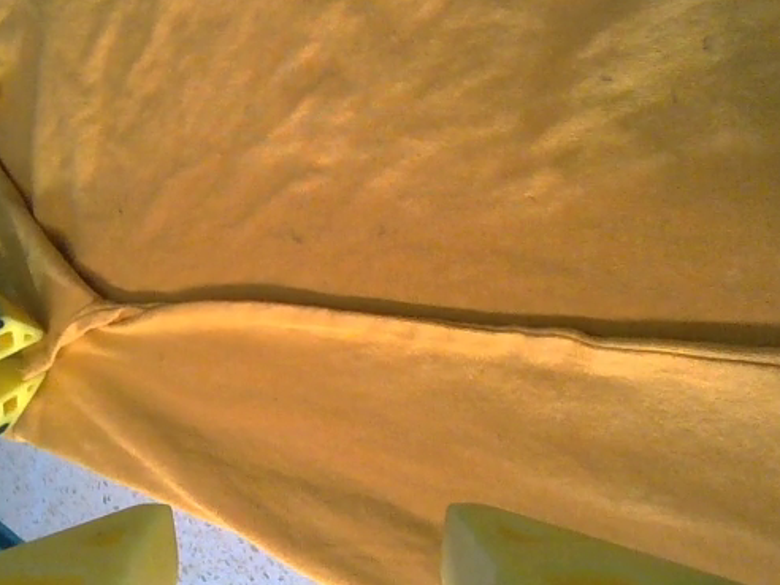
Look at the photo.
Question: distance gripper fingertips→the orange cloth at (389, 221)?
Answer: 13.6 centimeters.

